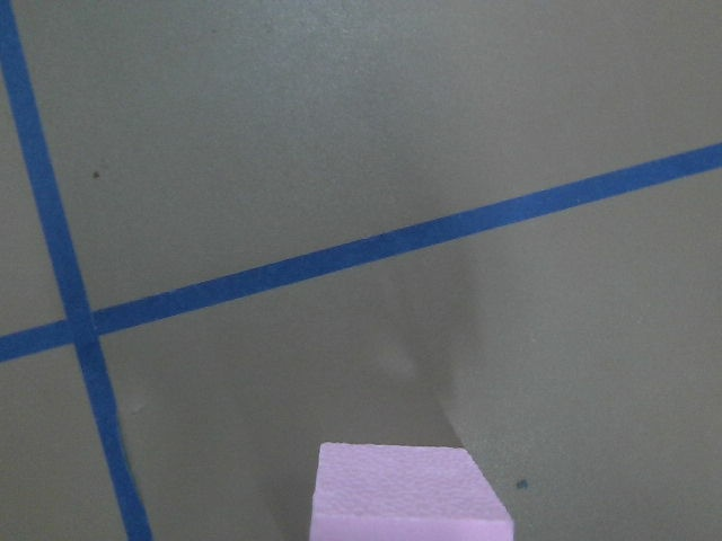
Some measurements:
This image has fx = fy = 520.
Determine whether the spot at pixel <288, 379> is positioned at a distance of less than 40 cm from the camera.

yes

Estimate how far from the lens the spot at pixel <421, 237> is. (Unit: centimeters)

21.3

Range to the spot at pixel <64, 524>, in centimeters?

20.9

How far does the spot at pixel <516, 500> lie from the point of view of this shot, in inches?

8.6

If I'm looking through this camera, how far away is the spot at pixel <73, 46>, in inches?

8.1

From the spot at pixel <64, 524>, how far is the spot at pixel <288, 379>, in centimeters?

10.7

